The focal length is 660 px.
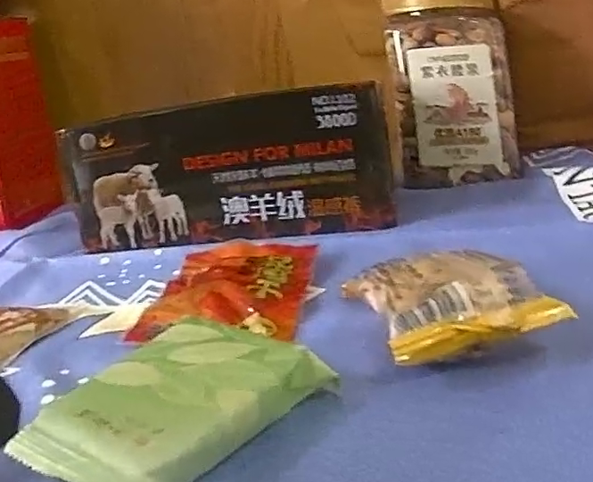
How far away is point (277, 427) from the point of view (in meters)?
0.193

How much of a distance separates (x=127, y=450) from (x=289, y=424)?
53 millimetres

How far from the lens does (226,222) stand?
15.79 inches

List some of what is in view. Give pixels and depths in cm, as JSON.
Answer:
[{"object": "black box", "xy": [229, 178], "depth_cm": 39.5}, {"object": "red-orange packet", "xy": [229, 299], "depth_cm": 28.0}, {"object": "green packet", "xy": [181, 411], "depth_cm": 17.7}, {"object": "nut packet", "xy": [457, 306], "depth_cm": 21.0}]

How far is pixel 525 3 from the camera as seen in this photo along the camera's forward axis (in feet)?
1.745

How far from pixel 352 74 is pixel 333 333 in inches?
15.37

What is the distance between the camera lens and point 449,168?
0.494m

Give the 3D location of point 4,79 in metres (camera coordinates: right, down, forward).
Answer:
(-0.255, -0.154, 0.549)

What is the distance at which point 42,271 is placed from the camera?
0.379 m

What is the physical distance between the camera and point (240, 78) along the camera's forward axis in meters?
0.612

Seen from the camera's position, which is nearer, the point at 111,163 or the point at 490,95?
the point at 111,163

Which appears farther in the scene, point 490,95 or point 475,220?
point 490,95

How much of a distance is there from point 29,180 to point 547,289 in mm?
482

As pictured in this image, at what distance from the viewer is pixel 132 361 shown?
0.666 ft

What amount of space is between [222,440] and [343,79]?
47.4 centimetres

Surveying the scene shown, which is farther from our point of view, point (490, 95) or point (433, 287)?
point (490, 95)

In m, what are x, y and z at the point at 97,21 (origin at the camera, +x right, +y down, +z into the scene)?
(-0.184, -0.221, 0.613)

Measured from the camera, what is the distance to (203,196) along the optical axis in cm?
39.9
